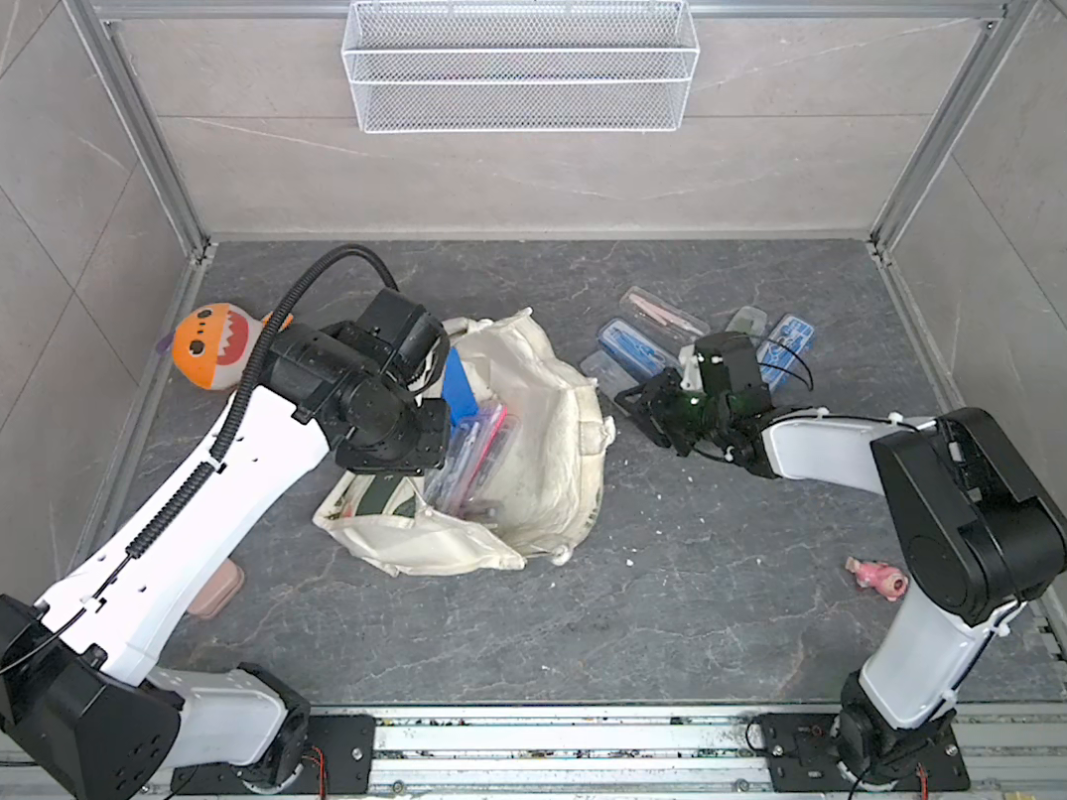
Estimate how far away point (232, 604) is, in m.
0.85
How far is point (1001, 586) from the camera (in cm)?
48.5
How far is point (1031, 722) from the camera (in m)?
0.79
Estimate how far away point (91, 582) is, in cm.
41.6
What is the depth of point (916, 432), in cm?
55.3
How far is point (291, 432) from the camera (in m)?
0.47
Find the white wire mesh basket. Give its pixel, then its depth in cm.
(513, 73), 102.4 cm
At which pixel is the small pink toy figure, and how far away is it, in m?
(880, 578), 0.842 m
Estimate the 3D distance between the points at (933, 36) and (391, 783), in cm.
113.5
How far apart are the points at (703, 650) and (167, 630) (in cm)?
61.2
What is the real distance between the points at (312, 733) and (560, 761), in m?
0.26
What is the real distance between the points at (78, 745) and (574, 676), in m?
0.55
